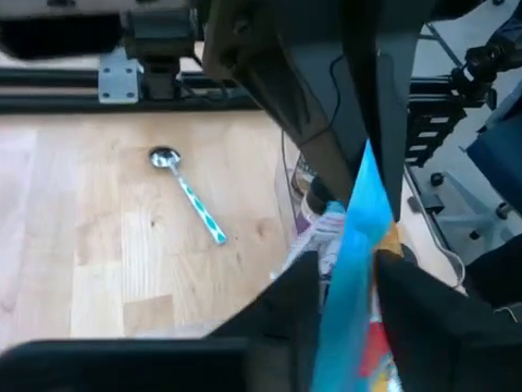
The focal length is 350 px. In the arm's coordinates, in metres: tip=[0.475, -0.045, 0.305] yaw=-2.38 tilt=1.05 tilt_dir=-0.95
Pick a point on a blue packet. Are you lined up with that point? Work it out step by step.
Blue packet: at (355, 234)
Where the gripper would land if lowered straight down: (344, 261)
Error right in the image ≈ 0.001 m
Error up in the image ≈ 0.004 m
Image right, in the arm's axes = (cos(yaw), sin(yaw)) = (cos(-2.38), sin(-2.38)) = (-0.724, -0.690)
Image up, in the arm's axes = (-sin(yaw), cos(yaw)) = (0.690, -0.724)
Move = error right * image right + error up * image up = 0.001 * (-0.724, -0.690) + 0.004 * (0.690, -0.724) = (0.002, -0.004) m
Goal = tip + move = (0.475, -0.045) + (0.002, -0.004) = (0.477, -0.049) m
Length of the move = sqrt(0.002^2 + (-0.004)^2) = 0.004 m
Lined up (within 0.02 m)? 0.004 < 0.02, so yes
